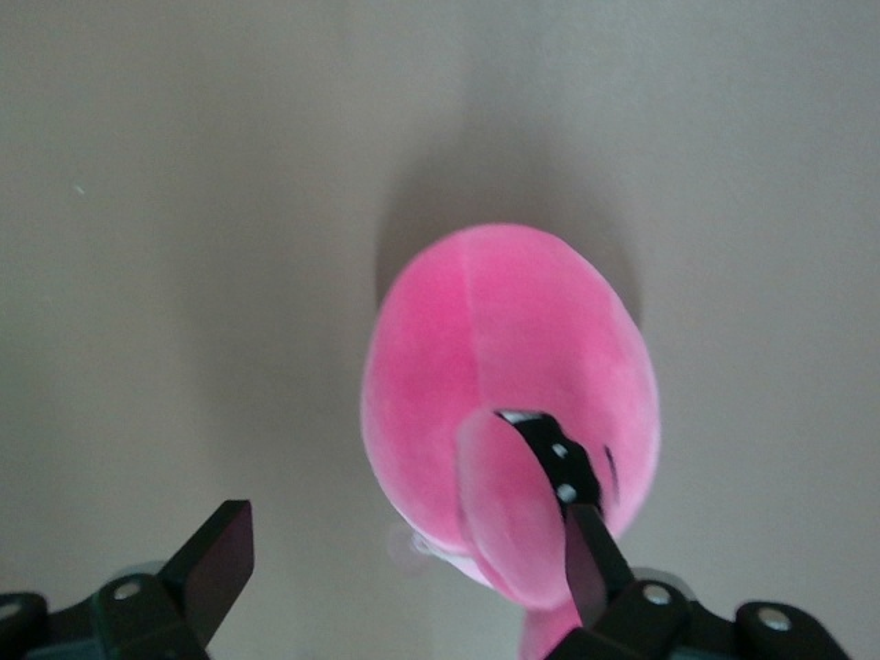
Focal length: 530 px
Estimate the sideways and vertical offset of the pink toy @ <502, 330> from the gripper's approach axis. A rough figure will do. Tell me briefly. You'd move 3 centimetres to the right and 6 centimetres up.
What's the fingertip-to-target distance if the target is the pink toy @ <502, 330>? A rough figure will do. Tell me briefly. My estimate: 8 centimetres.
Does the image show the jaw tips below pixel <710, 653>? No.
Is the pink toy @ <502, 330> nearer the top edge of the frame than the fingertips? Yes.
